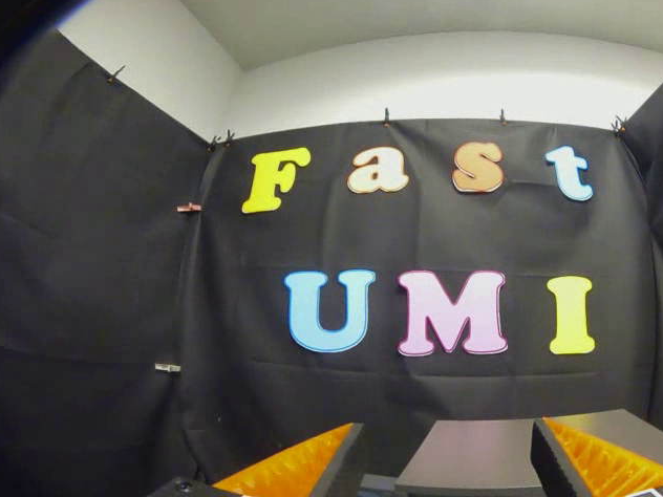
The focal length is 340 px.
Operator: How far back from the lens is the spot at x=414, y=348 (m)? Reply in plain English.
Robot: In this image, the depth of the spot at x=414, y=348 is roughly 1.02 m.
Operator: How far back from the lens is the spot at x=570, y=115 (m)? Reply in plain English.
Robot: The camera is separated from the spot at x=570, y=115 by 1.20 m.
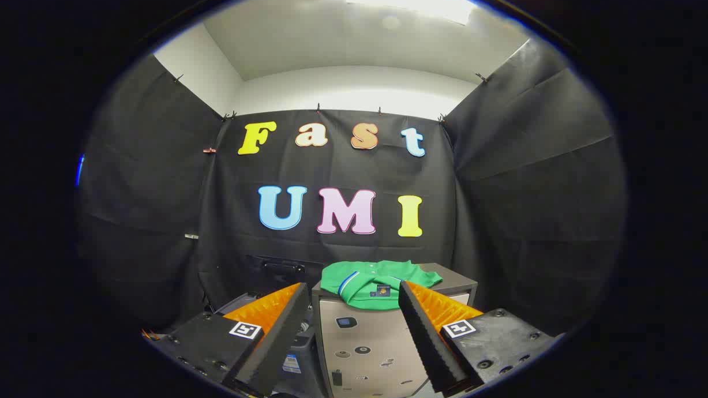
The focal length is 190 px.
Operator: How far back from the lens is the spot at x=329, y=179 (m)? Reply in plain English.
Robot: In this image, the depth of the spot at x=329, y=179 is roughly 1.19 m.
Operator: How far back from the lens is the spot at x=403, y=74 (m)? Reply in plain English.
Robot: The camera is separated from the spot at x=403, y=74 by 1.69 m.
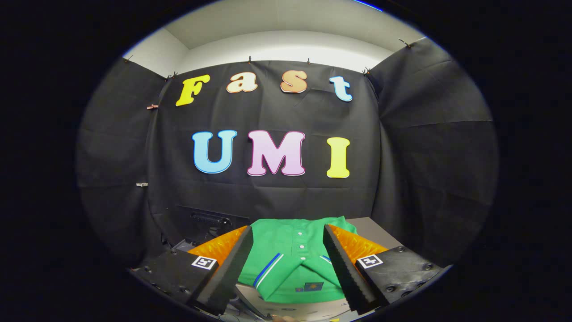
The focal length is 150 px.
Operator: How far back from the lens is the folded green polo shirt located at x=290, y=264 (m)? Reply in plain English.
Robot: In this image, the depth of the folded green polo shirt located at x=290, y=264 is roughly 0.21 m.
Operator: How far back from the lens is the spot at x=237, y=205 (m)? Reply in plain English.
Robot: The camera is separated from the spot at x=237, y=205 by 0.85 m.
